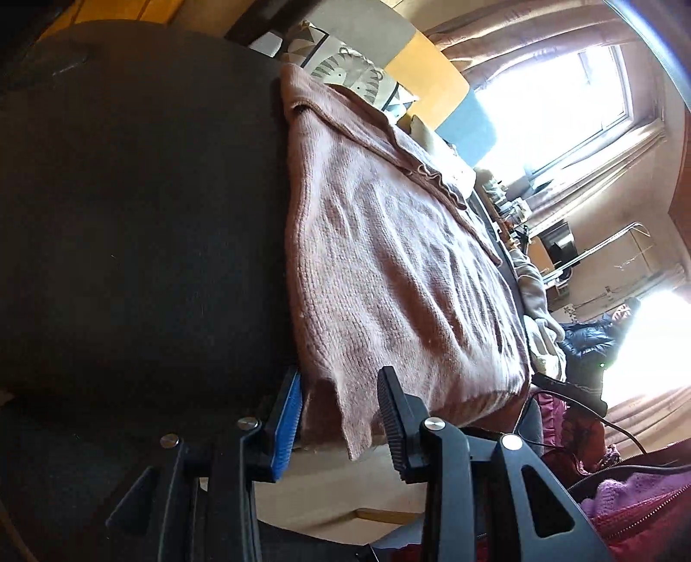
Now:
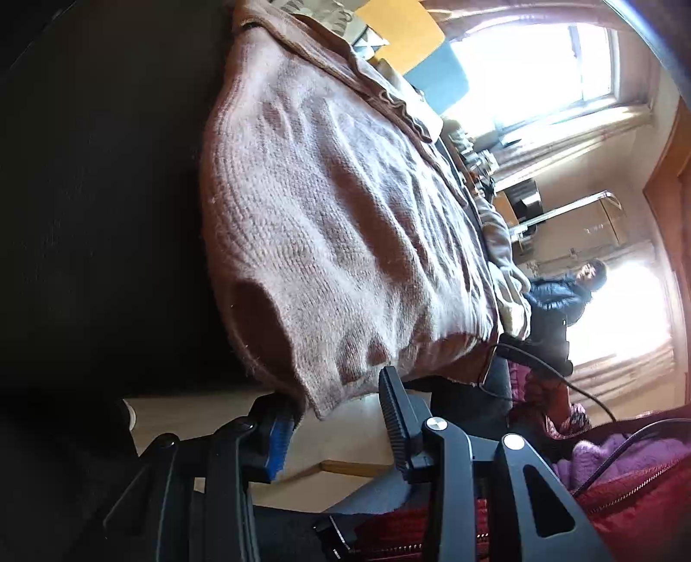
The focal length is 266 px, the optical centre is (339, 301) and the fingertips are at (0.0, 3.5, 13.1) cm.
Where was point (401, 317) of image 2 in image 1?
[438, 385]
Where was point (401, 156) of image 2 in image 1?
[440, 230]
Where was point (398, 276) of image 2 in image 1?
[437, 352]
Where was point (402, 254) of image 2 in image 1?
[440, 333]
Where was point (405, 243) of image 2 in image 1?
[442, 324]
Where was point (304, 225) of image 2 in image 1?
[364, 323]
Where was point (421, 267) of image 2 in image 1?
[456, 342]
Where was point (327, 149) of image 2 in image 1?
[379, 243]
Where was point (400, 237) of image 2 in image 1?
[439, 319]
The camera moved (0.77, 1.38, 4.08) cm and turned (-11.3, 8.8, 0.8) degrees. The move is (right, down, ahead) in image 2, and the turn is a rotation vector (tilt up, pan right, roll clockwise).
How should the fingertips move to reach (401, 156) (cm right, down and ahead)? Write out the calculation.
Match in image 1: (440, 230)
Lens distortion: too large to triangulate
Depth ≈ 27.7 cm
Right of the camera ≈ 7.4 cm
Down from the camera ≈ -17.3 cm
From the fingertips = (right, down, depth) - fingertips = (7.4, -17.3, 27.7) - (0.0, 3.5, 13.1) = (7.4, -20.8, 14.6) cm
Would the fingertips close on that exact spot? no
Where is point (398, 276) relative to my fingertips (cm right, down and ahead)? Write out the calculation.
Match in image 1: (437, 352)
Lens distortion: too large to triangulate
Depth ≈ 16.4 cm
Right of the camera = (x - centre x) · depth / focal length = (398 - 339) · 16.4 / 266 = 3.6 cm
Down from the camera = (y - centre y) · depth / focal length = (276 - 301) · 16.4 / 266 = -1.5 cm
From the fingertips = (right, down, depth) - fingertips = (3.6, -1.5, 16.4) - (0.0, 3.5, 13.1) = (3.6, -5.0, 3.3) cm
Would the fingertips close on that exact spot? no
